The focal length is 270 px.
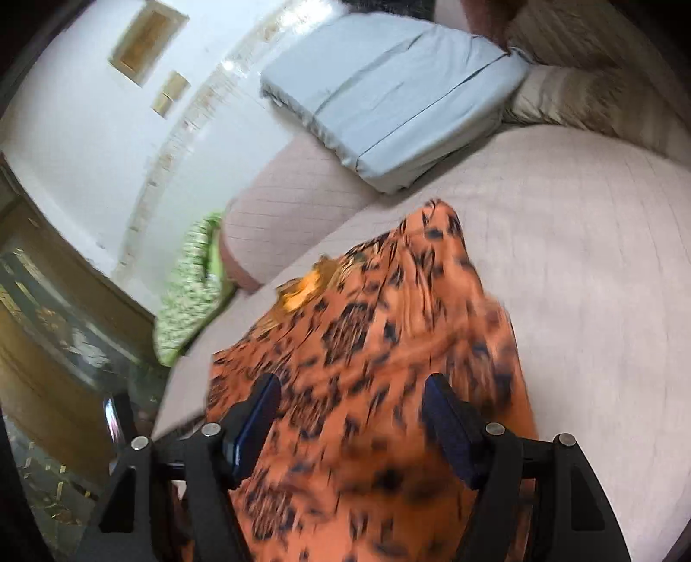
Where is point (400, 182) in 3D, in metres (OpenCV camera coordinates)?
(0.081, -0.184, 0.383)

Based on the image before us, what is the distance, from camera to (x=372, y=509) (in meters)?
0.137

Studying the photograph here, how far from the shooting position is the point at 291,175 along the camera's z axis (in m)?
0.503

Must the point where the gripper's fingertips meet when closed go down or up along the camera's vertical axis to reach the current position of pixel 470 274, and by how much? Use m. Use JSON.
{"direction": "up", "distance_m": 0.056}

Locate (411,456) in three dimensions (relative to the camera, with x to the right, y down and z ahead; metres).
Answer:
(0.041, 0.102, 0.149)

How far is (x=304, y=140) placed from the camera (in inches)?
18.00

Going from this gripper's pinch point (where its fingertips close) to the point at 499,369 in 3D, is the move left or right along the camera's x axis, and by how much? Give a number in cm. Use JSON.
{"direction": "right", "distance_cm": 9.2}

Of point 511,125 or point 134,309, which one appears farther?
point 134,309

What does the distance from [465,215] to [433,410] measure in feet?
0.791

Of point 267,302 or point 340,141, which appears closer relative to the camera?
point 340,141

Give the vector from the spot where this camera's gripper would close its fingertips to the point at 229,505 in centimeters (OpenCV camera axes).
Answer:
(-3.0, 1.4, -8.4)

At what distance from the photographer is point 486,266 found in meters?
0.213

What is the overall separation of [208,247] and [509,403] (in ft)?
2.718

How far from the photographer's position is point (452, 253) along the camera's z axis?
0.219 meters

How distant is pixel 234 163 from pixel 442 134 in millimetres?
719

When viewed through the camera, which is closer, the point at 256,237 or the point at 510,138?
the point at 510,138

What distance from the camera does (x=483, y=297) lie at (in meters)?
0.178

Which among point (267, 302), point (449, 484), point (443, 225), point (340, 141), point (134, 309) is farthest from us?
point (134, 309)

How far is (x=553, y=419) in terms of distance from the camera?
109 millimetres

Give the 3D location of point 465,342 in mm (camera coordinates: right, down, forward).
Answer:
(81, 29, 169)

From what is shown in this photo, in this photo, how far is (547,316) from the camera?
14.8 cm

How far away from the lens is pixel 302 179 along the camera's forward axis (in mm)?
501

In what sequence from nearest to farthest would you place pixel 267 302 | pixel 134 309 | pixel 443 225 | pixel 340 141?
pixel 443 225, pixel 340 141, pixel 267 302, pixel 134 309

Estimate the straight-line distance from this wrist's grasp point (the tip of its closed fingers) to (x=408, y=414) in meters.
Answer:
0.075

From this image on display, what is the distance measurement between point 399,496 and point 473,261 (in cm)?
20.4

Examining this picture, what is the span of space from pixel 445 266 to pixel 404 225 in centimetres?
9.3

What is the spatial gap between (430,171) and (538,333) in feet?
1.082
